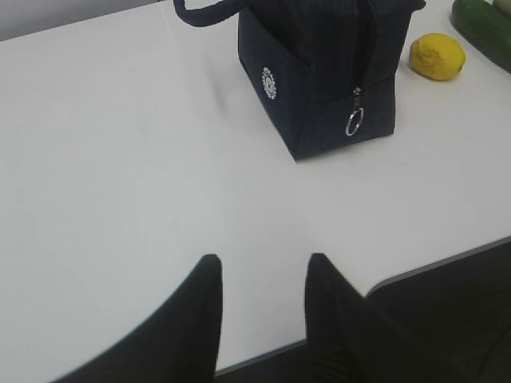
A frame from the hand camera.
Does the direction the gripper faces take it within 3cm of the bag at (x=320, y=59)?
No
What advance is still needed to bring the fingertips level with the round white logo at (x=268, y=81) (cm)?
34.6cm
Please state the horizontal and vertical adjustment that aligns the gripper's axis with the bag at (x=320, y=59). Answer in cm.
Right 5.4cm, then up 4.6cm
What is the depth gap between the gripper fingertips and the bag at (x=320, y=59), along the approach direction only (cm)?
26.5cm
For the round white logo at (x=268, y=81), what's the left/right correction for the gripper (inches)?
Right 0.4in
